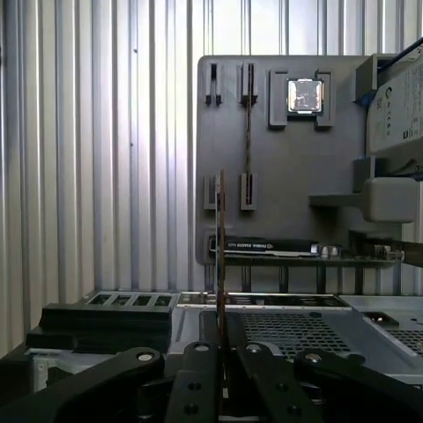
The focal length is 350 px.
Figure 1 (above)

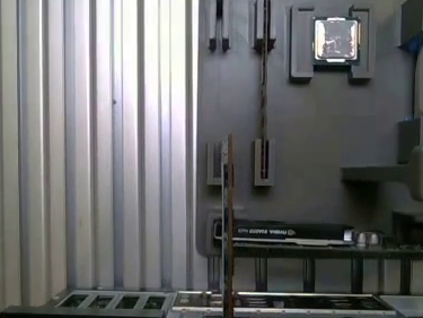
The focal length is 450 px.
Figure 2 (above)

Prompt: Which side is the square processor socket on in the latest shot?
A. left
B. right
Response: B

